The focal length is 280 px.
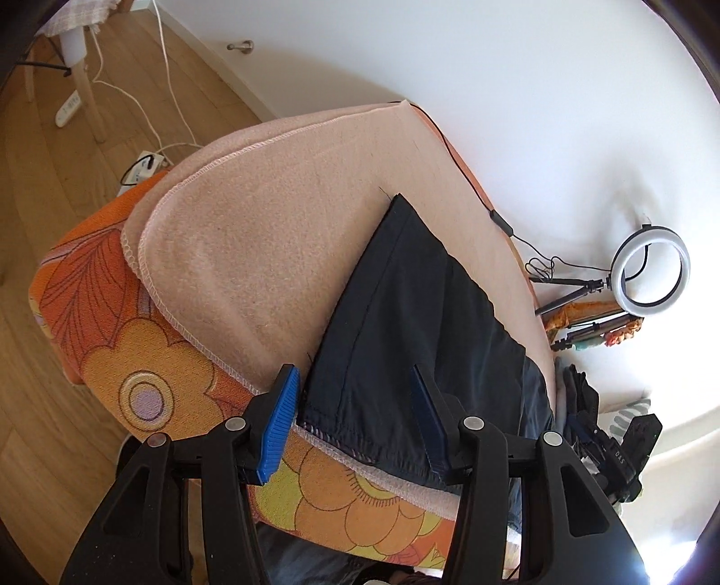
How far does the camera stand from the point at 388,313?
0.176 meters

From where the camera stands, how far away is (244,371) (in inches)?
4.42

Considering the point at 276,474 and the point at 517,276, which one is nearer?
the point at 276,474

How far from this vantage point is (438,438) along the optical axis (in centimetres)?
7.4

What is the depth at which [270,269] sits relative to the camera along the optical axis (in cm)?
13.6

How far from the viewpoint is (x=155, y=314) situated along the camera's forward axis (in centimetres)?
9.4

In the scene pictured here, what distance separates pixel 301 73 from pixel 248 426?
74.1cm

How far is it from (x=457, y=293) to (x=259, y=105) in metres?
0.711

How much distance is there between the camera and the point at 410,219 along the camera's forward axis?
9.24 inches

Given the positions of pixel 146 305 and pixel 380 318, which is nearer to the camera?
pixel 146 305

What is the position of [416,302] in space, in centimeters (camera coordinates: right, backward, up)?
(4.5, -19.9, -0.3)

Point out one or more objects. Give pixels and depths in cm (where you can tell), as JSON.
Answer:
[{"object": "tripod", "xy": [653, 275]}, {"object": "orange flowered mattress cover", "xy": [149, 369], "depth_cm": 8.6}, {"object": "pink blanket", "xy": [279, 234], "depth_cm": 14.6}]

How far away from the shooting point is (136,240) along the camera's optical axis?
89mm

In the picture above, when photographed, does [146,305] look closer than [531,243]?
Yes

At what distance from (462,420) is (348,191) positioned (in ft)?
0.578

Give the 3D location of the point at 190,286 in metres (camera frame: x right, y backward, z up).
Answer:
(-0.070, -0.103, 0.005)

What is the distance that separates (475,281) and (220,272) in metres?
0.287

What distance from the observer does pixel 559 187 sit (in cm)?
45.0
